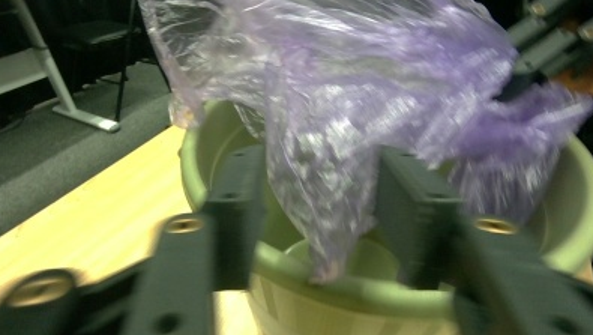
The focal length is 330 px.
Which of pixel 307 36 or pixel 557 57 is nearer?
pixel 307 36

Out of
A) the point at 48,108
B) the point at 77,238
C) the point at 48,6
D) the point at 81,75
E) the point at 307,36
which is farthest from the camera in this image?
the point at 81,75

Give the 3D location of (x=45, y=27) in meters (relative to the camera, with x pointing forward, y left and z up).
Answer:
(1.805, 1.417, 0.790)

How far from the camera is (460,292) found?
7.0cm

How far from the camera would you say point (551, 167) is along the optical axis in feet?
0.554

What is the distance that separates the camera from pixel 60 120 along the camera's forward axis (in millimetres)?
1827

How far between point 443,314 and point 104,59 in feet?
8.435

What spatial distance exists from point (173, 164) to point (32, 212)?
47.34 inches

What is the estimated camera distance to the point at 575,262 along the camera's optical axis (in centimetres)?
11.2

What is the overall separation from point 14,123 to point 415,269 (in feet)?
7.818

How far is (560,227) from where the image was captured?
0.510ft

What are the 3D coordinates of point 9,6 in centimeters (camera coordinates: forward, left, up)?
(154.6, 138.5, 77.7)

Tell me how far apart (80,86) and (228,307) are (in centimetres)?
234.2

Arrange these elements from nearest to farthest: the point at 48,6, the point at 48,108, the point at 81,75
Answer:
the point at 48,6, the point at 48,108, the point at 81,75

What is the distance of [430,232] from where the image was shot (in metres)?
0.074

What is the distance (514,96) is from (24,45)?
222.7 cm

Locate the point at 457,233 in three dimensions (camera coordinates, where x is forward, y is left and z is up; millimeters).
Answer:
(73, -36, -15)

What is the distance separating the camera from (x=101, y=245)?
0.363 metres

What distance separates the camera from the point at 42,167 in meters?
1.506

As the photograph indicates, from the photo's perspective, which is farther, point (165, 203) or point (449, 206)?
point (165, 203)

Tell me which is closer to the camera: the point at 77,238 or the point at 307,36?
the point at 307,36

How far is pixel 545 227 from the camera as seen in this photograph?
167mm

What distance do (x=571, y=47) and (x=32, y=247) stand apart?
0.504 meters
